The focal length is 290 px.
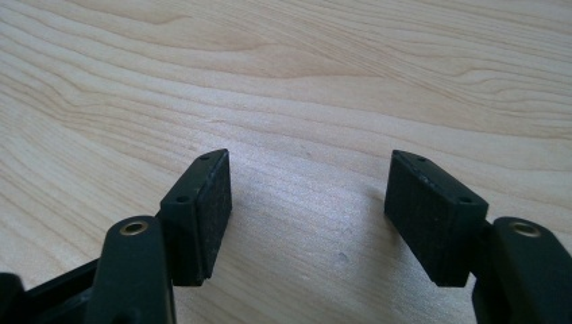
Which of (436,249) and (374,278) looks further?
(374,278)

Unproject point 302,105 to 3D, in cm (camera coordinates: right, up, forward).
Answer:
(0.8, 2.4, 12.9)

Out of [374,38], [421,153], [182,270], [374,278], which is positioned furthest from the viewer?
[374,38]

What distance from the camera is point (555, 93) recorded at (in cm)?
13.3

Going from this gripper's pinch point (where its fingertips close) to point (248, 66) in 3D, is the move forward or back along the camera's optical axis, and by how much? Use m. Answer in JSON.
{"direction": "forward", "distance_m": 0.028}

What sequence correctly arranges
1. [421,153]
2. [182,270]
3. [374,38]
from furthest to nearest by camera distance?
[374,38]
[421,153]
[182,270]

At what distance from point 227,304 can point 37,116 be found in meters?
0.115

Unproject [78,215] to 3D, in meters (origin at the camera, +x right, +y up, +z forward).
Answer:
(-0.074, -0.019, 0.104)

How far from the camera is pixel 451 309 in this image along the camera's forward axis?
0.295 ft

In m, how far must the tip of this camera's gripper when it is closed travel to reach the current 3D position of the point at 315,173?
0.003

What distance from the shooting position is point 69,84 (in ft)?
0.442

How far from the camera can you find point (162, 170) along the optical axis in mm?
113

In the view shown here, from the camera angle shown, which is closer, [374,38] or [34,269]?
[34,269]

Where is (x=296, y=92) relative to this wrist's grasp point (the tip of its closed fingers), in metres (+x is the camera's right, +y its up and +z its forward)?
(-0.004, 0.038, 0.020)

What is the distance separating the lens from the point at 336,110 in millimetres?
128

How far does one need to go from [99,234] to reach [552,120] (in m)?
0.187

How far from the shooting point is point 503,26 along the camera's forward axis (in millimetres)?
156

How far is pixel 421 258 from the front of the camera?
75mm

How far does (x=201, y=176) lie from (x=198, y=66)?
8.4 centimetres

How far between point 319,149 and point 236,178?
3.5 cm

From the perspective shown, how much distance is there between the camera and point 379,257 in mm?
98

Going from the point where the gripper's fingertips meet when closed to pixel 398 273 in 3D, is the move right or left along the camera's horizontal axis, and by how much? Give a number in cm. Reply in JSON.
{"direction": "right", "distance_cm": 2.8}

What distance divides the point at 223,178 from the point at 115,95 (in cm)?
8.2

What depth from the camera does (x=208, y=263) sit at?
0.069 meters

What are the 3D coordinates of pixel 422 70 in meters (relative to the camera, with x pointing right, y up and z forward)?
(0.066, 0.043, 0.140)

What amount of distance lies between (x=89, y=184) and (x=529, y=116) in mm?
184

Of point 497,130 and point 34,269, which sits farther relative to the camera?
point 497,130
